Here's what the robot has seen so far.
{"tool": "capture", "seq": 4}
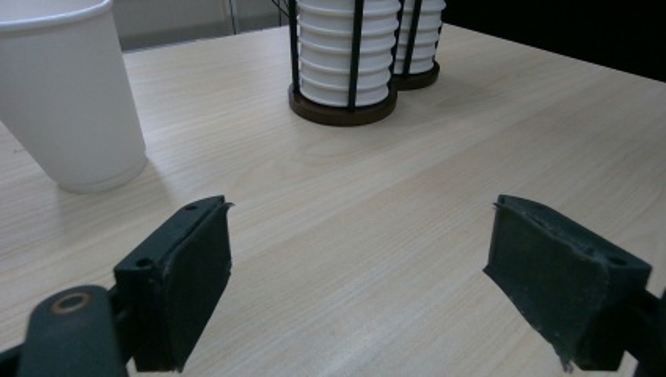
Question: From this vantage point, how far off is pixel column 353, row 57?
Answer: 26.8 cm

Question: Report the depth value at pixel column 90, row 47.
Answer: 18.2 cm

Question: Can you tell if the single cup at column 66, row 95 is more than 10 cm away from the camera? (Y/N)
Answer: Y

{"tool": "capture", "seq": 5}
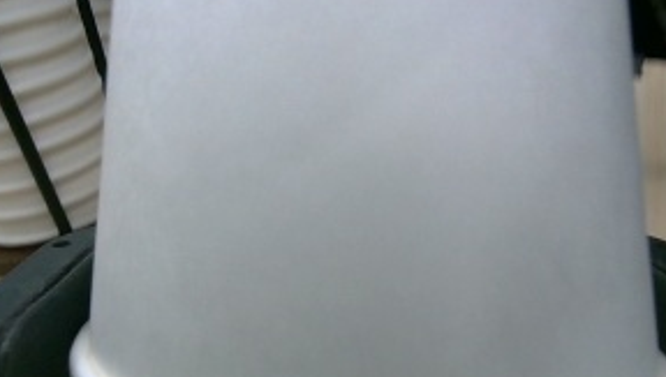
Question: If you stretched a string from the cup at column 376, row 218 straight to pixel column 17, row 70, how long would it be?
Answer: 22.1 cm

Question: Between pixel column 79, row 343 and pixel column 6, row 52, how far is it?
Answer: 19.0 cm

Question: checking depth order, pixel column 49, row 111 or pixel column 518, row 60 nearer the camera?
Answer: pixel column 518, row 60

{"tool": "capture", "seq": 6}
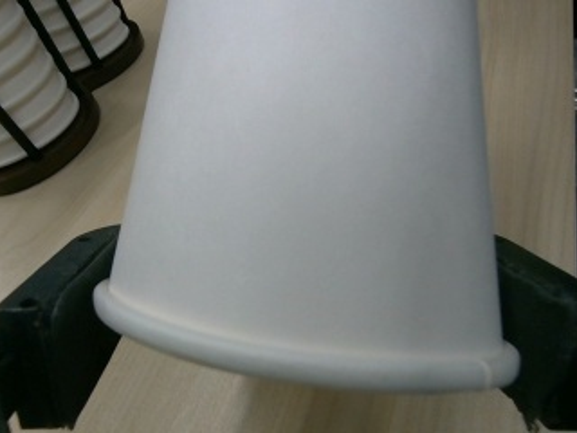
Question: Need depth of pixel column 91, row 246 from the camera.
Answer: 7.5 cm

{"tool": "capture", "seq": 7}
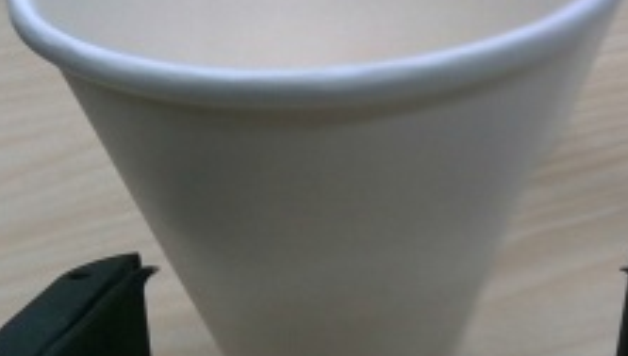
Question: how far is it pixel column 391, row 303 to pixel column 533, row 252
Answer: 9.6 cm

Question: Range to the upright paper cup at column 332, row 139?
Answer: 7.2 cm

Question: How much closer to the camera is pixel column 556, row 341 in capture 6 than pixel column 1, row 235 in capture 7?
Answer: 13.6 cm

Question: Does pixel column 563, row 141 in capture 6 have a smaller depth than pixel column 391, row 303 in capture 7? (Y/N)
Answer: N

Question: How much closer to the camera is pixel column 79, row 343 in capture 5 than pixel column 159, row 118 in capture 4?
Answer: 24.3 cm

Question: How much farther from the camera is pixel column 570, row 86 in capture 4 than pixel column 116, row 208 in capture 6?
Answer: 16.9 cm

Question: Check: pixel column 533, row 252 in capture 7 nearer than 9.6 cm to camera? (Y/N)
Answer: N

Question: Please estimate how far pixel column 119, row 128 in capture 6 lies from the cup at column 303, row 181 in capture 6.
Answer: 23.7 cm

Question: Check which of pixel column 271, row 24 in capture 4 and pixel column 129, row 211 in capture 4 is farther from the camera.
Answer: pixel column 271, row 24 in capture 4

